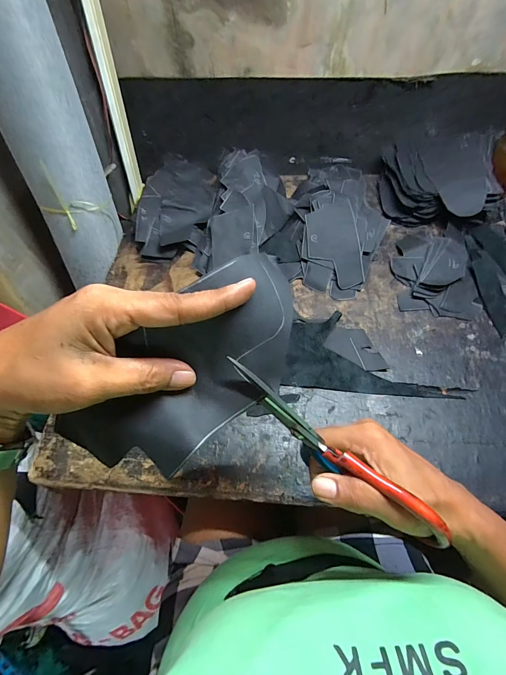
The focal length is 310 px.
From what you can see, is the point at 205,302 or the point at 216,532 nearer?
the point at 205,302

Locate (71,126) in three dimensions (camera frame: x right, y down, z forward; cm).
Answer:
(-25.7, -29.9, 44.4)

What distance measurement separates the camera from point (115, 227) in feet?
1.856

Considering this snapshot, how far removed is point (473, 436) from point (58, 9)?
82.6 cm

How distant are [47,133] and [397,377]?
58.9 centimetres

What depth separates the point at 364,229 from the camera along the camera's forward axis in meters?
0.500

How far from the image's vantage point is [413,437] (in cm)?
38.5

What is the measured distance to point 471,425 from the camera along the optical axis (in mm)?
392

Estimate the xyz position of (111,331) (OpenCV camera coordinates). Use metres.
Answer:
(-0.071, -0.003, 0.158)

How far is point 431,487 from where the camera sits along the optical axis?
0.707 feet

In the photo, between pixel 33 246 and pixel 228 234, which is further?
pixel 33 246

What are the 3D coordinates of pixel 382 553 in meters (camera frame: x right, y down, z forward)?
(0.154, 0.257, 0.373)

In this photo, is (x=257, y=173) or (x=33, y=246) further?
(x=33, y=246)

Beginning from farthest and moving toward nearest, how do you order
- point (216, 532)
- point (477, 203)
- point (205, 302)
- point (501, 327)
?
1. point (477, 203)
2. point (501, 327)
3. point (216, 532)
4. point (205, 302)

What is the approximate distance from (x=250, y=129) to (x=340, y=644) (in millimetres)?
774

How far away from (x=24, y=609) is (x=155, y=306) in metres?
0.674

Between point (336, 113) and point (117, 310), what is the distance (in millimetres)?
662

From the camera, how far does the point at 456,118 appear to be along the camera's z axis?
58.4 centimetres

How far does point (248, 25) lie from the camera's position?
0.517 m

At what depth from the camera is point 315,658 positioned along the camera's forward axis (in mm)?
176

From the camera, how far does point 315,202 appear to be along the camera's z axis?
527mm

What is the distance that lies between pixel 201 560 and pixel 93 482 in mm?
166

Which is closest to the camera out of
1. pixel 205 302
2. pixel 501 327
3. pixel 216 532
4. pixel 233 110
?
pixel 205 302
